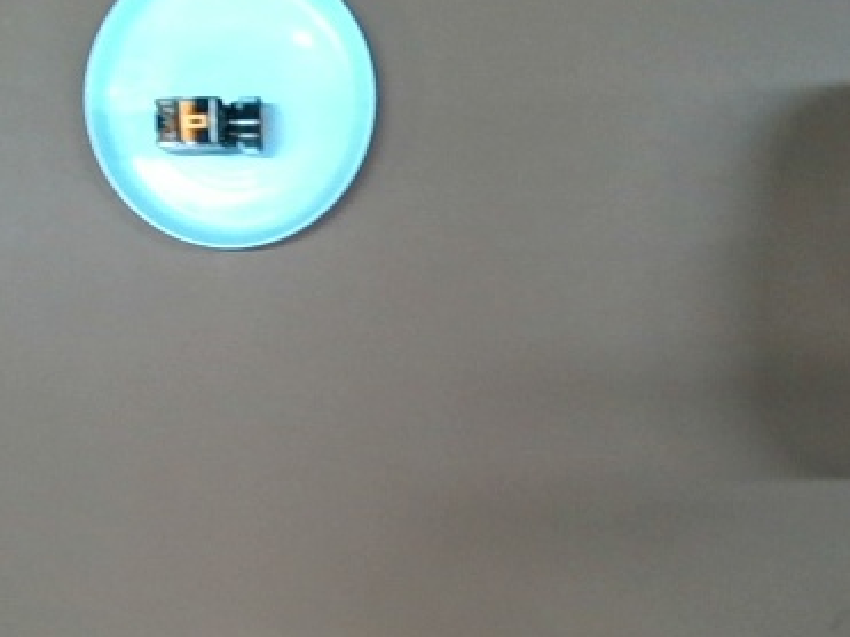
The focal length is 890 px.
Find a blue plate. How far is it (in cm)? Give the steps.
Location: (223, 19)
Edge pixels: (85, 98), (374, 98)
Span in the image = 374 - 85 = 289 px
Real span ~ 18.6 cm
Depth = focal length * real span / span in the image = 890 * 18.6 / 289 = 57.3 cm
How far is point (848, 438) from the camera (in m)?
0.59
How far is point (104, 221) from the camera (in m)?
0.60
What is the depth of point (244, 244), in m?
0.58
